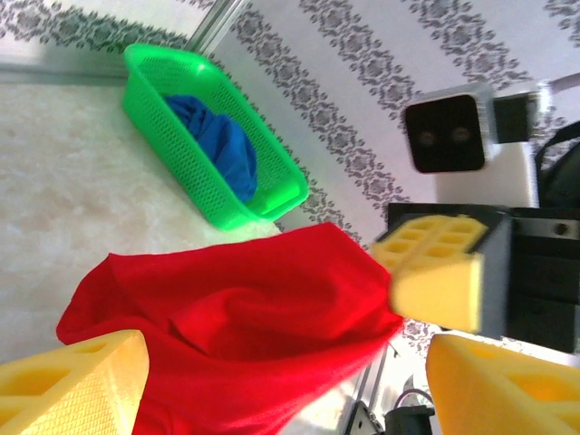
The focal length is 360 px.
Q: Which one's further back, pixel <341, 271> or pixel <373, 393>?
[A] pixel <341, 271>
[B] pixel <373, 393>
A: [B] pixel <373, 393>
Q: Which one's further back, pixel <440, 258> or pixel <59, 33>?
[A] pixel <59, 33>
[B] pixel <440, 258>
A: [A] pixel <59, 33>
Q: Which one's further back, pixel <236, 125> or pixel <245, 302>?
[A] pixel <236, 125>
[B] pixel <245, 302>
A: [A] pixel <236, 125>
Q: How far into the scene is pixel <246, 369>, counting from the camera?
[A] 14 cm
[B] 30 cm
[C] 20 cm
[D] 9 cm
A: [A] 14 cm
